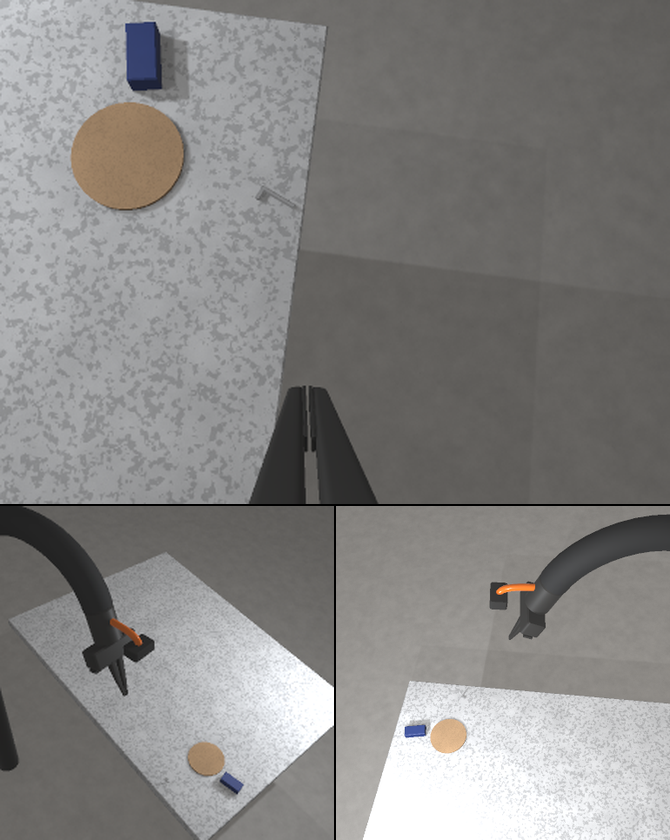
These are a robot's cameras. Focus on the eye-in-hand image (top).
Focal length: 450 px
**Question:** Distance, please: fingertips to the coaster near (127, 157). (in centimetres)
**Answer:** 32.8 centimetres.

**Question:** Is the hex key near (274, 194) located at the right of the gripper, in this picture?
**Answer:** No.

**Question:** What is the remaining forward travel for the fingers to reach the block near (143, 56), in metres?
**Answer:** 0.315 metres.

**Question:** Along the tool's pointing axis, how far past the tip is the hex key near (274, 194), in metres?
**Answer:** 0.277 metres.

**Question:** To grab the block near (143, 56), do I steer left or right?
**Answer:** Left.

